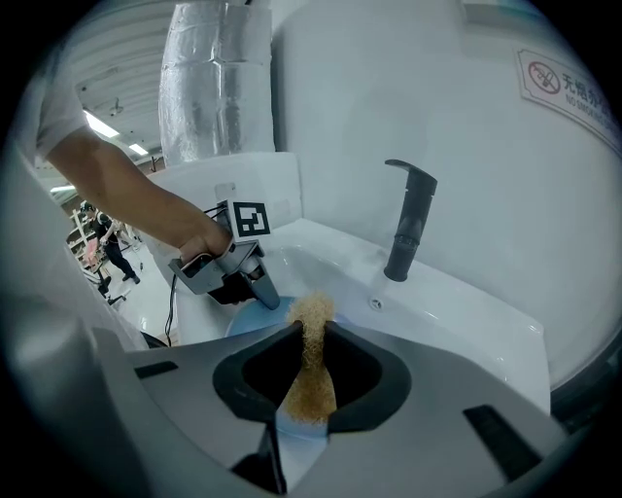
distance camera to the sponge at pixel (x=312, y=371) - 9.7 cm
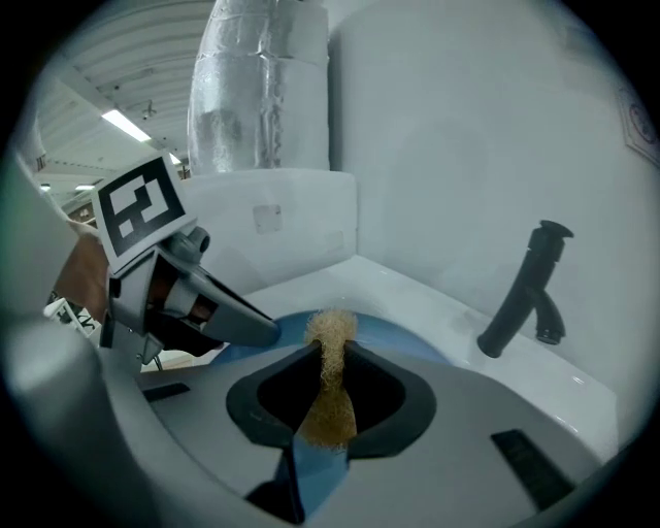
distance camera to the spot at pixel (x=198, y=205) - 22.1 cm
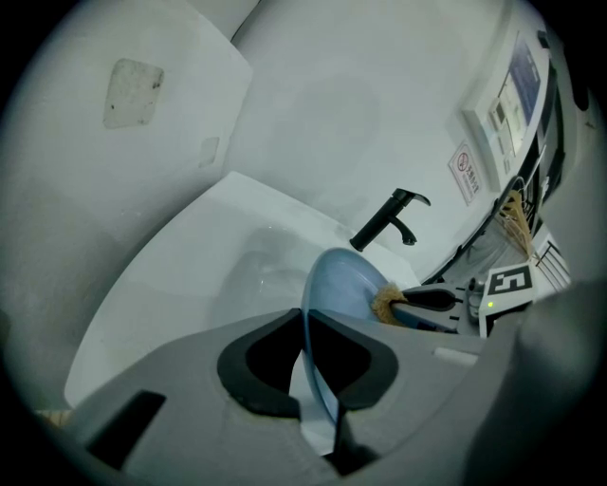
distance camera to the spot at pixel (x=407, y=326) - 15.7 cm
